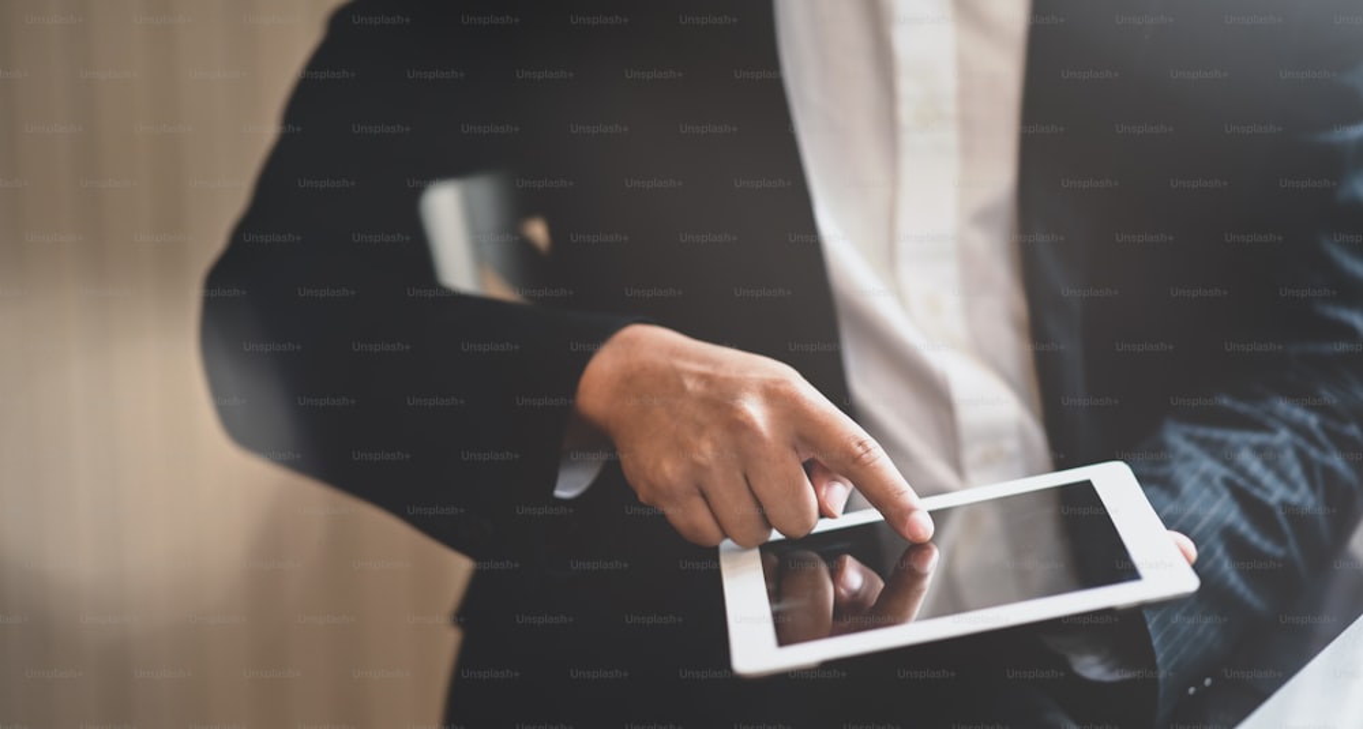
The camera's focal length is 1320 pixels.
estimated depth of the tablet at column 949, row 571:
57.4 centimetres
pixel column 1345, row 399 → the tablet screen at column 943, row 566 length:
25.8 centimetres
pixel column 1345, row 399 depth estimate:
67.9 centimetres
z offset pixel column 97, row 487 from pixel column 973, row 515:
12.0 centimetres
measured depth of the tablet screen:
57.9 centimetres
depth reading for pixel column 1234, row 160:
68.5 centimetres
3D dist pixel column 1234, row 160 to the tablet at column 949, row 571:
28.4 centimetres
